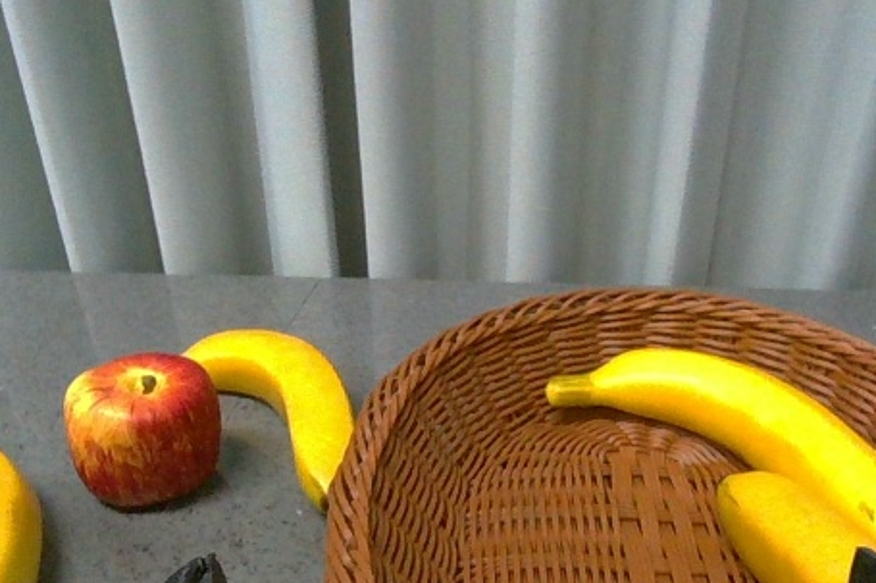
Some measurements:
Query: Copying the photo's arrangement of the apple and the half-hidden banana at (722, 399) onto a shelf, which side would the half-hidden banana occupy, right or left?
Result: right
Query: Suppose the frame gets spun around a half turn. Would the half-hidden banana then be to the right or left of the apple?
Result: left
